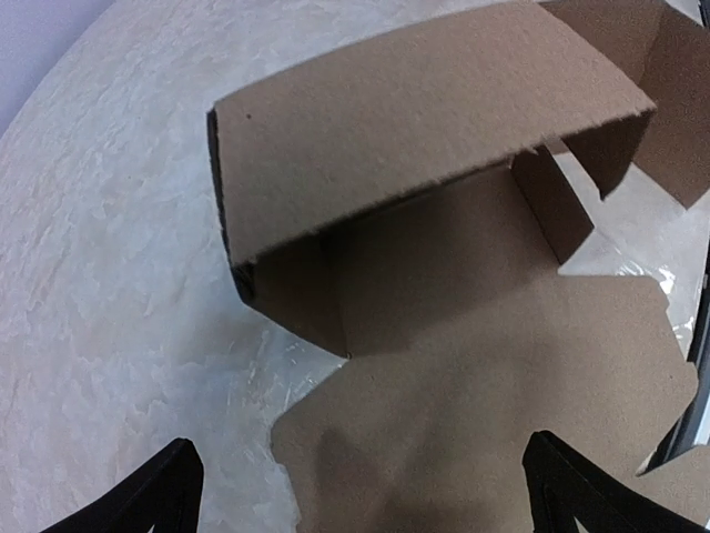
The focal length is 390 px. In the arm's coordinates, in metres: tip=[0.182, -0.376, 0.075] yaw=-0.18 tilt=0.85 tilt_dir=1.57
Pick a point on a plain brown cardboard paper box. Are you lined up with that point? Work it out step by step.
Plain brown cardboard paper box: at (479, 349)
Spot straight below the gripper: (392, 443)
Gap right in the image: about 0.040 m
Gap up in the image: about 0.039 m
Image right, in the arm's axes = (cos(yaw), sin(yaw)) = (cos(-0.18), sin(-0.18)) = (0.984, -0.179)
Image up, in the arm's axes = (-sin(yaw), cos(yaw)) = (0.179, 0.984)
Move = gap right * image right + gap up * image up = 0.040 * (0.984, -0.179) + 0.039 * (0.179, 0.984) = (0.046, 0.031) m
Target = tip + move = (0.182, -0.376) + (0.046, 0.031) = (0.228, -0.345) m
Length of the move = sqrt(0.046^2 + 0.031^2) = 0.055 m
Lined up (within 0.02 m)? 0.055 >= 0.02, so no
